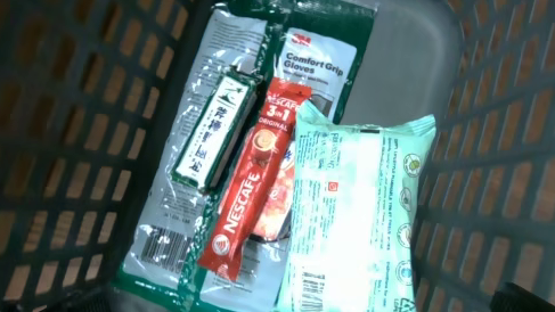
[INFO] the surface at (439, 265) distance from lens: 21.3cm
[INFO] the surface at (243, 311) depth value: 29.3cm
[INFO] d_depth(the surface at (166, 309), the surface at (57, 58)): 8.0cm
[INFO] the surface at (258, 257) depth (from camera): 29.5cm
[INFO] the surface at (75, 210) depth value: 26.7cm
[INFO] measured depth of the surface at (242, 105): 29.2cm
